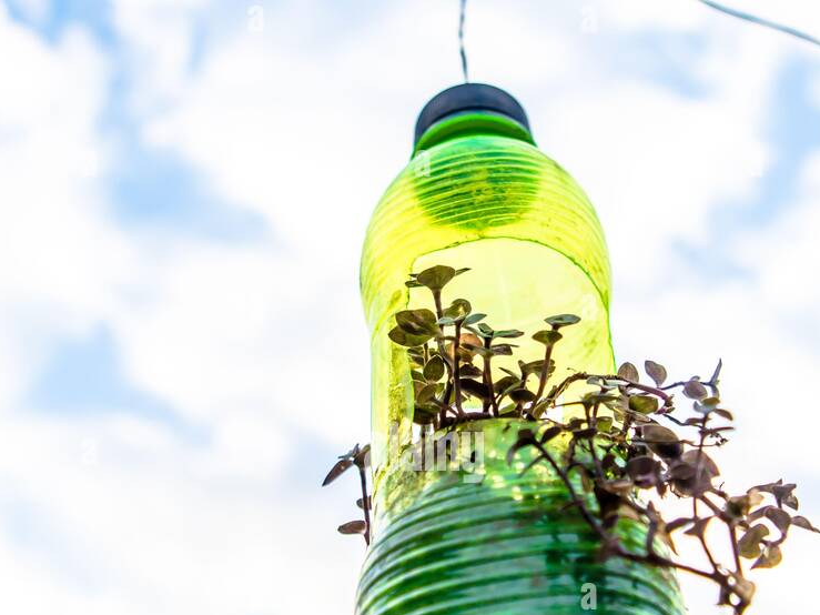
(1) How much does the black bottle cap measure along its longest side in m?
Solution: about 0.028 meters
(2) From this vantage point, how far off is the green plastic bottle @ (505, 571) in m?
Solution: about 0.404 meters
